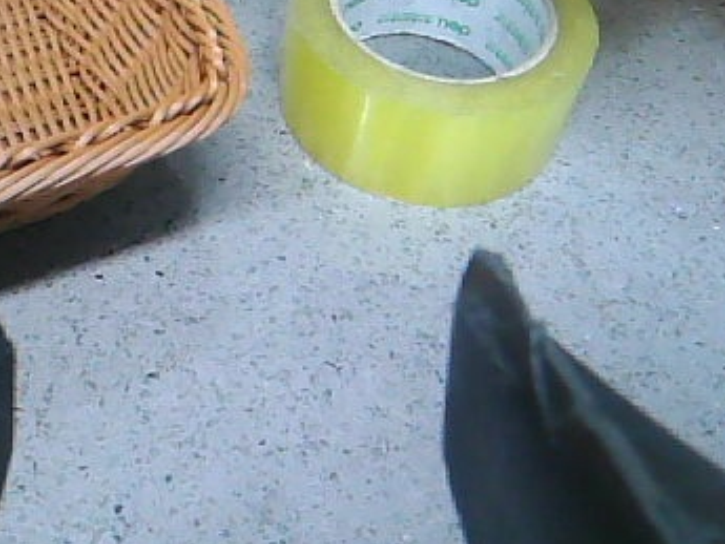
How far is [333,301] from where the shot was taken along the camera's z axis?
340 mm

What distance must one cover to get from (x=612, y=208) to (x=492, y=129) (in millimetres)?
66

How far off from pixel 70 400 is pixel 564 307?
0.530 feet

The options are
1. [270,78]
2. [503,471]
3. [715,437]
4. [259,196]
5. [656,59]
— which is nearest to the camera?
[503,471]

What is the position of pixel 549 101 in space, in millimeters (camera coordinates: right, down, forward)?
(61, -56, 344)

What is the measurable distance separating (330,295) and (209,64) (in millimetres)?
87

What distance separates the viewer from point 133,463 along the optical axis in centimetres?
29.6

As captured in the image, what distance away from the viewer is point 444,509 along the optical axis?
0.305m

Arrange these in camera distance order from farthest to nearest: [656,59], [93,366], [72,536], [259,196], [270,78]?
1. [656,59]
2. [270,78]
3. [259,196]
4. [93,366]
5. [72,536]

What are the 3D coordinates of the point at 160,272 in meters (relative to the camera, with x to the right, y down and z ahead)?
(-0.066, 0.000, 0.335)

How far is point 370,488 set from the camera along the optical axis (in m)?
0.305

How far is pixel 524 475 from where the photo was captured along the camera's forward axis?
99 mm

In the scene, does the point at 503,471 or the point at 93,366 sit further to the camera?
the point at 93,366

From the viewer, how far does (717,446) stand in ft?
1.086

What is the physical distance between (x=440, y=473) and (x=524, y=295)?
0.073 meters

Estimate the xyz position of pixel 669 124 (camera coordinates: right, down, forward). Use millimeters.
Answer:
(118, -58, 412)

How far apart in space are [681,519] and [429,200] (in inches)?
11.57

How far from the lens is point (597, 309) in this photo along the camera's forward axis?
1.164 ft

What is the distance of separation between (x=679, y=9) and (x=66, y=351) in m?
0.301

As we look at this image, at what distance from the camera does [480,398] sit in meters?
0.108

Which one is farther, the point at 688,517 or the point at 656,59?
the point at 656,59

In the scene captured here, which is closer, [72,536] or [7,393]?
[7,393]

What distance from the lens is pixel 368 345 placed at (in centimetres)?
33.2
